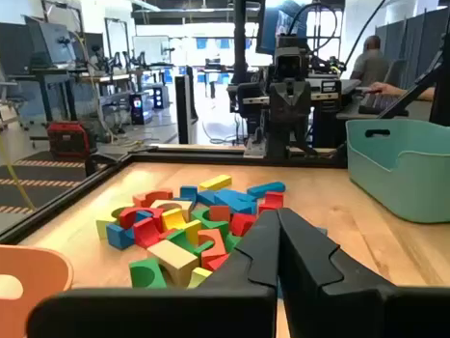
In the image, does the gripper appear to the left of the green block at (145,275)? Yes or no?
no
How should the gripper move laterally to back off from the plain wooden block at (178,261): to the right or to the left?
right
